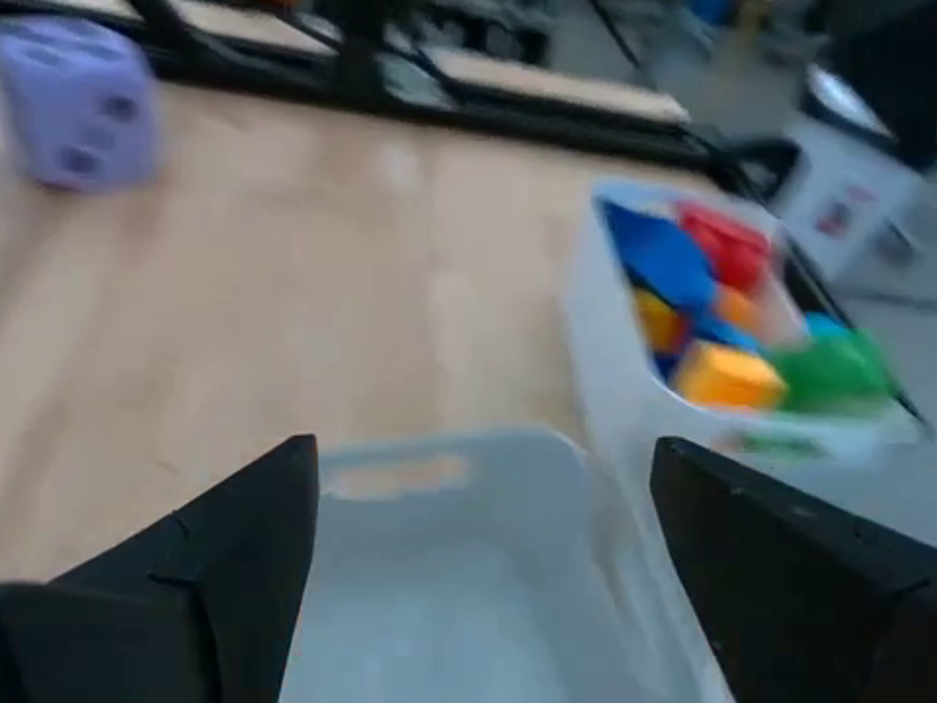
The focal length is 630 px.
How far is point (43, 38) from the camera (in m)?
0.379
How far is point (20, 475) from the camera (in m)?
0.274
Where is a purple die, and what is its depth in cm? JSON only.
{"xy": [73, 77], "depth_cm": 36.7}
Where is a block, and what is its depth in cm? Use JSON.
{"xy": [725, 377], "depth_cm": 28.0}
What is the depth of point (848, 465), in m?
0.297
